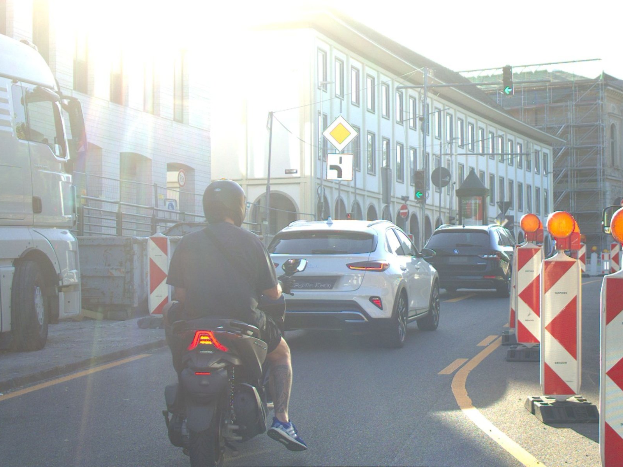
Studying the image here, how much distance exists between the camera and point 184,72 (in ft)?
147

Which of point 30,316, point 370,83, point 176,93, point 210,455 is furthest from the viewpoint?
point 370,83

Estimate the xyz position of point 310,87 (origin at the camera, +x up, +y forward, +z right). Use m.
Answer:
(6.48, 59.71, -0.03)

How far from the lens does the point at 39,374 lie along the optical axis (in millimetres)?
11887

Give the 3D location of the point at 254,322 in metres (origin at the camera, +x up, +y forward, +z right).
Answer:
(-0.51, 7.70, -0.33)

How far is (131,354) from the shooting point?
46.1 ft

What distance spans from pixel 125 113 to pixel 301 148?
1985 centimetres

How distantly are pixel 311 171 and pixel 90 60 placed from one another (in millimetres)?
21436

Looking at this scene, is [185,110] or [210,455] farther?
[185,110]

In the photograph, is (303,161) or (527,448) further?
(303,161)

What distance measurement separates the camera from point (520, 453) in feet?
28.0

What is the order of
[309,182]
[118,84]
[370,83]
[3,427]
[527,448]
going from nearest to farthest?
[527,448] < [3,427] < [118,84] < [309,182] < [370,83]

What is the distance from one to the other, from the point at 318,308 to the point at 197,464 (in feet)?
23.6

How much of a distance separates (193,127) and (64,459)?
37.6m

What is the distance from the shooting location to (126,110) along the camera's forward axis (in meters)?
40.7

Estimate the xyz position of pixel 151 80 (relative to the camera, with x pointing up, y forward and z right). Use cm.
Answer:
(483, 4239, -508)

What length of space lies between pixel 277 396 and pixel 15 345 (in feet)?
19.9

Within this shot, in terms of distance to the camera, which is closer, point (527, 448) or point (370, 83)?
point (527, 448)

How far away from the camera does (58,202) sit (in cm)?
1486

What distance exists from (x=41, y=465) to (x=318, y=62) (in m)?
52.2

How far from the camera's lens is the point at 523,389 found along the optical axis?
11.7 meters

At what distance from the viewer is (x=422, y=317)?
1606 cm

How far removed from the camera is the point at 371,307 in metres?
14.6
